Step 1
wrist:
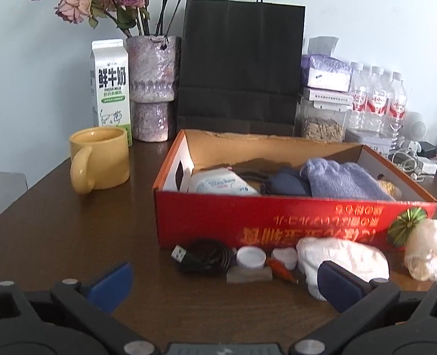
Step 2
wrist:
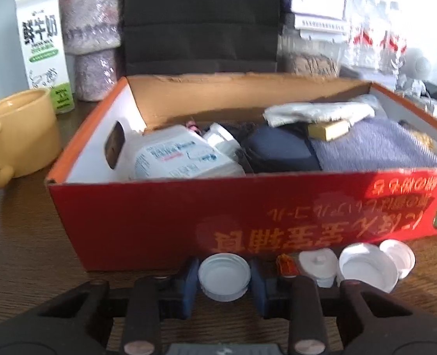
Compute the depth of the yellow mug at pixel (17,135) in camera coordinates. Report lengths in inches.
About 9.7 inches.
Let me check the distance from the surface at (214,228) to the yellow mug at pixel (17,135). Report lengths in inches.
About 9.4 inches.
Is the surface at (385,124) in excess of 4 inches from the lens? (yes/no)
Yes.
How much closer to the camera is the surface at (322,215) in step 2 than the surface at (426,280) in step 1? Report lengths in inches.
3.6 inches.
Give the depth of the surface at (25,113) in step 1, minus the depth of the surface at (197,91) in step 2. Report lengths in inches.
15.9 inches.
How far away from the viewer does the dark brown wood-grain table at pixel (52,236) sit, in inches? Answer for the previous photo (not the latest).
About 12.0 inches.
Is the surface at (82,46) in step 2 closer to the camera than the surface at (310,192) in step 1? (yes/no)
No.
